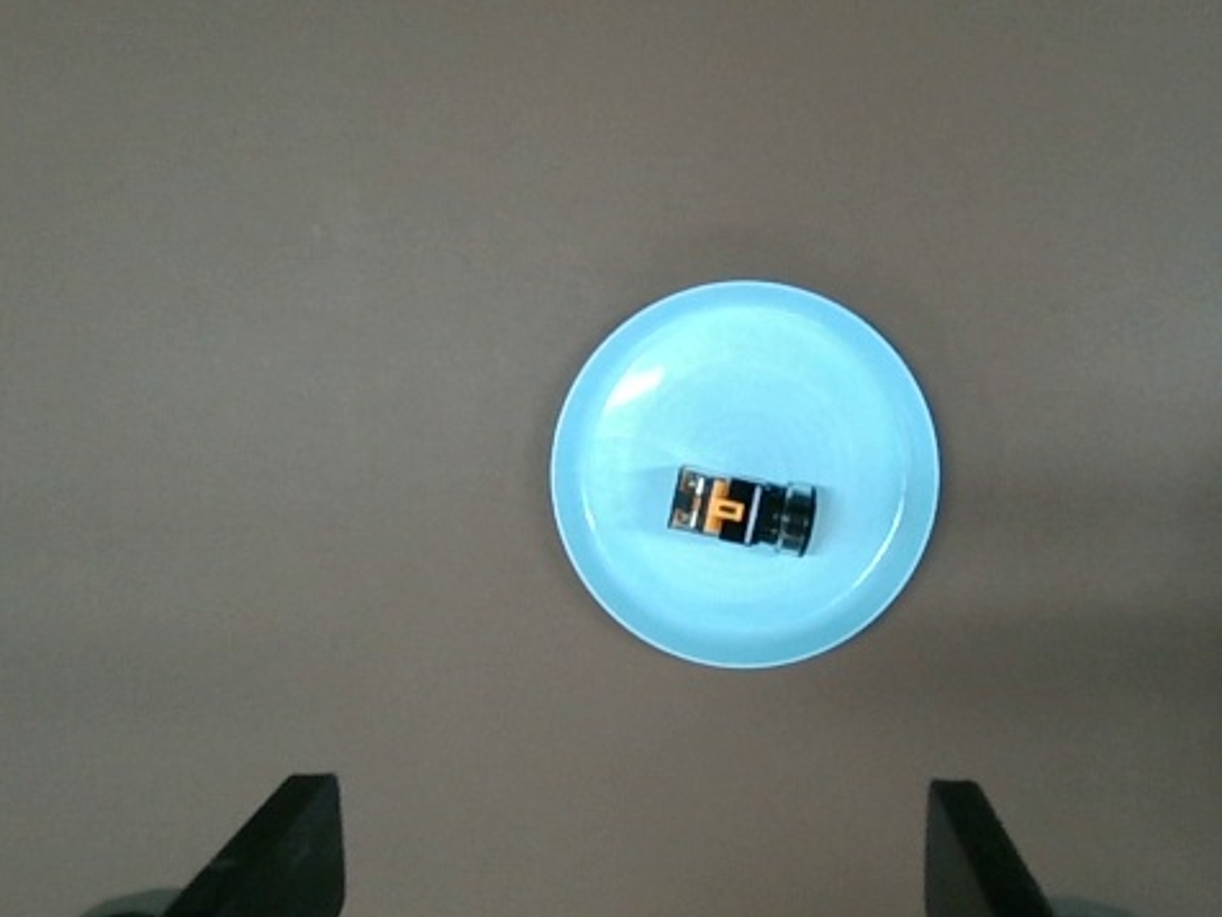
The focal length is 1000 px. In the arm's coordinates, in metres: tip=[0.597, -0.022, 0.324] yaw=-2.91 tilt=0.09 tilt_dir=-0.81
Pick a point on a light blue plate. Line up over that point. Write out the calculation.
Light blue plate: pixel (743, 381)
Where the gripper would land: (708, 577)
Offset right in the picture ≈ 0.019 m
Offset up in the picture ≈ 0.096 m
Picture right, in the arm's axes = (cos(yaw), sin(yaw)) = (cos(-2.91), sin(-2.91)) = (-0.973, -0.230)
Picture up, in the arm's axes = (-sin(yaw), cos(yaw)) = (0.230, -0.973)
Move = offset right × picture right + offset up × picture up = 0.019 × (-0.973, -0.230) + 0.096 × (0.230, -0.973) = (0.004, -0.098) m
Goal = tip + move = (0.597, -0.022) + (0.004, -0.098) = (0.601, -0.120) m
Length of the move = √(0.004² + (-0.098)²) = 0.098 m
Lined up before moving (within 0.02 m)? 0.098 ≥ 0.02, so no
